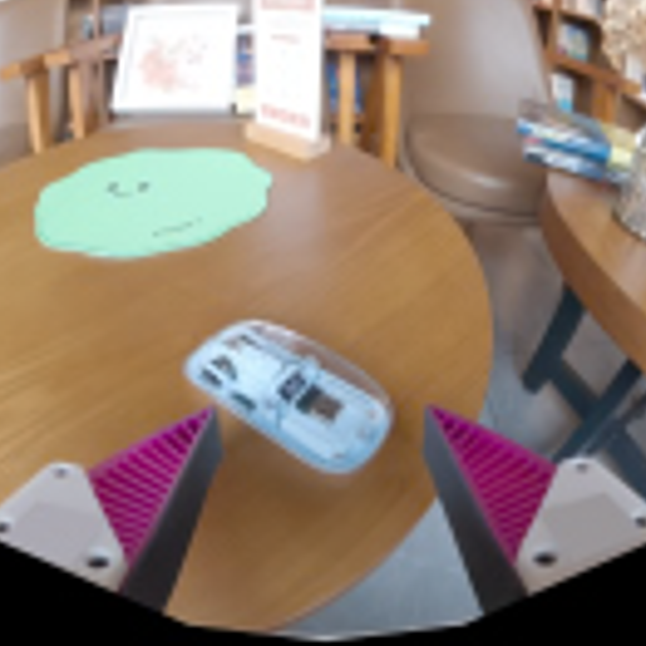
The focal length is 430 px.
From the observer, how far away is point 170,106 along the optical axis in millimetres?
871

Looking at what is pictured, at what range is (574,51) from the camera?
7.087 ft

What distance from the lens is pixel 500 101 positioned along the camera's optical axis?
971mm

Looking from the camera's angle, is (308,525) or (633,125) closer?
(308,525)

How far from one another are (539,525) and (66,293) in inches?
12.57

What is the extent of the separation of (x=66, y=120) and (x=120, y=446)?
3.539 feet

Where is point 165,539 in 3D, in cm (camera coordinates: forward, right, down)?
(9.4, -3.9, 5.7)

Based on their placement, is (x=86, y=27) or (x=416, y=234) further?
(x=86, y=27)

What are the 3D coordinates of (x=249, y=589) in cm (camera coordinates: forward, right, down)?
(15.9, -3.1, 11.8)

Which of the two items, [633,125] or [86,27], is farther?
[633,125]

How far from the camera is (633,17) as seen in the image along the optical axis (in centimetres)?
22.4

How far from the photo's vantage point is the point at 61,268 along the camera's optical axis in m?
0.302

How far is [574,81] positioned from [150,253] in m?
3.293

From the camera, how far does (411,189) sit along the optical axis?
0.417 m

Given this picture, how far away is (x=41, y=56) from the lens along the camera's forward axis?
0.633 meters

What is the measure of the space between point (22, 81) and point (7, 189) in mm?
845

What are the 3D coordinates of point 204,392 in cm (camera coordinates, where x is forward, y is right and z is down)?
(23.6, -6.6, 4.0)

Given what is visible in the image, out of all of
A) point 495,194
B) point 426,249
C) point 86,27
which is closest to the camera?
point 426,249

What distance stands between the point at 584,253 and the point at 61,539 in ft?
1.429

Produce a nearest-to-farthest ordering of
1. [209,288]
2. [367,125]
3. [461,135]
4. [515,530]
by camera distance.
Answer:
[515,530] < [209,288] < [461,135] < [367,125]

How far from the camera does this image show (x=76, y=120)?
778 mm

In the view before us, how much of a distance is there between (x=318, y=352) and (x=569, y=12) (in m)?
3.106

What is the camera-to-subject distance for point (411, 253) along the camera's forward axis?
337 millimetres
